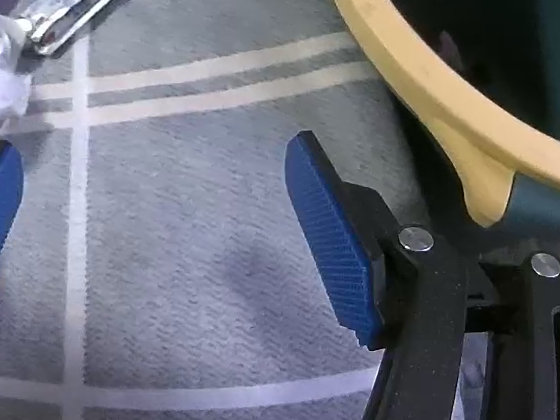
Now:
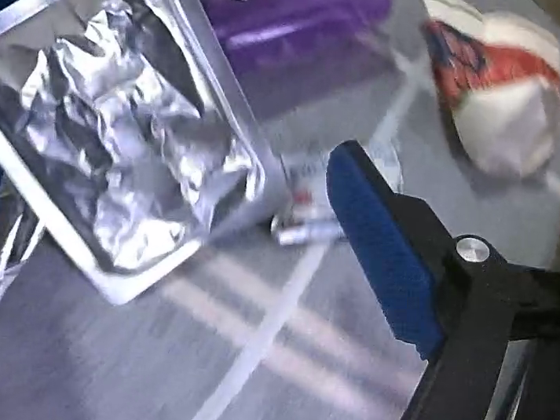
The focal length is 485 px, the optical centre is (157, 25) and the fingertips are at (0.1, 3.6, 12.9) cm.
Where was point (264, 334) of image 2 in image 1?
[79, 110]
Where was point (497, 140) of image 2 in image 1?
out of view
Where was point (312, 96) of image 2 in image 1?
out of view
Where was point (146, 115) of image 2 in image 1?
out of view
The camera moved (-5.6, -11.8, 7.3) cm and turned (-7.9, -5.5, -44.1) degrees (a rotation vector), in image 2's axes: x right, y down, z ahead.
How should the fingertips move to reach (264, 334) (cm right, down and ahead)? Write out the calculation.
In image 1: (79, 110)
Lens distortion: too large to triangulate
Depth by eye ≈ 13.3 cm
Right of the camera ≈ 3.5 cm
Down from the camera ≈ 10.2 cm
Offset = (right, down, depth) - fingertips = (3.5, 10.2, 13.3) - (0.1, 3.6, 12.9) = (3.4, 6.6, 0.4) cm
Between the fingers? no
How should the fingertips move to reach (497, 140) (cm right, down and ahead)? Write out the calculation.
In image 1: out of view, so can't triangulate
Depth by eye ≈ 15.3 cm
Right of the camera ≈ 13.4 cm
Down from the camera ≈ 4.6 cm
Offset = (right, down, depth) - fingertips = (13.4, 4.6, 15.3) - (0.1, 3.6, 12.9) = (13.3, 1.0, 2.4) cm
Between the fingers? no
